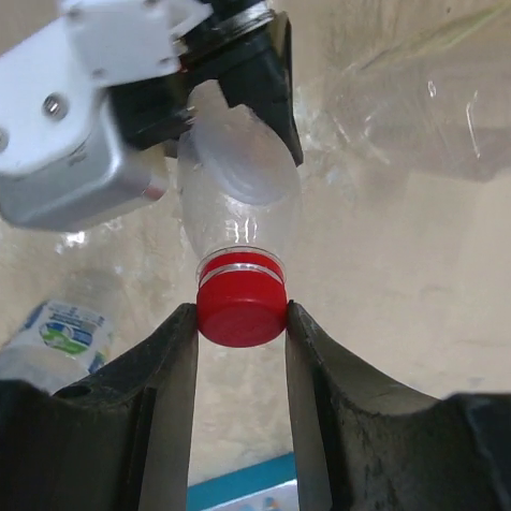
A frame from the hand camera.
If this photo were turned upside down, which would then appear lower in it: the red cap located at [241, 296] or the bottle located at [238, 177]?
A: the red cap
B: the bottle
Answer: B: the bottle
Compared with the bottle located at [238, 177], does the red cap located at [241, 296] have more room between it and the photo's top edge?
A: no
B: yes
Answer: B: yes
